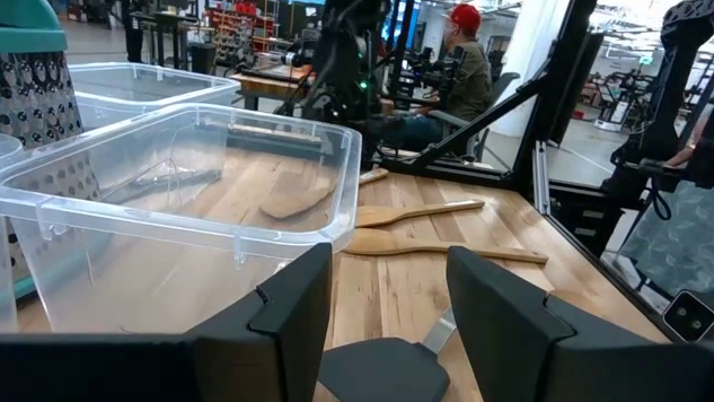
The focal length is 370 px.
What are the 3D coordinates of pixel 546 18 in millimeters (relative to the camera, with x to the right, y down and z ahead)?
(1904, -1830, 3632)

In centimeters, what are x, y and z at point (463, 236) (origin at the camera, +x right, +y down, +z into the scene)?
(17.3, 5.8, 59.3)

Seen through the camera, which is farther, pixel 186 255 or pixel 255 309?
pixel 186 255

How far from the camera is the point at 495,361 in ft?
0.252

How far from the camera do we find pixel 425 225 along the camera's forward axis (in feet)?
1.985

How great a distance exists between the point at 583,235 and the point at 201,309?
0.981 meters

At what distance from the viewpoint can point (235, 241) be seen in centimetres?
18.4

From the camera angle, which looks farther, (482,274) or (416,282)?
(416,282)

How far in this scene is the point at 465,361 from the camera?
309 mm

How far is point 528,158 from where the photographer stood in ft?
2.797

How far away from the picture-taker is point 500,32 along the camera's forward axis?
410.4cm

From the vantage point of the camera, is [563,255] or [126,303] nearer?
[126,303]

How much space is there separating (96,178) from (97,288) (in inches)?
3.96

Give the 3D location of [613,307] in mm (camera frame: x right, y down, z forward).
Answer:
(331, 138, 463)

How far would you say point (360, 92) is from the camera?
0.513m

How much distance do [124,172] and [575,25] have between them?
0.801m

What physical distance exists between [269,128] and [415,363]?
310mm

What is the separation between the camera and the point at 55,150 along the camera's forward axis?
23.2 cm

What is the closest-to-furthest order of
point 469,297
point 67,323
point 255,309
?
point 255,309 < point 469,297 < point 67,323

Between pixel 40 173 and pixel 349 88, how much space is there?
36.1 centimetres

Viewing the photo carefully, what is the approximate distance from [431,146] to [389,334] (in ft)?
1.933

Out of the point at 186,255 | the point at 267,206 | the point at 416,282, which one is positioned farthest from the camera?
the point at 267,206

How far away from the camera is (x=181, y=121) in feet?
1.319
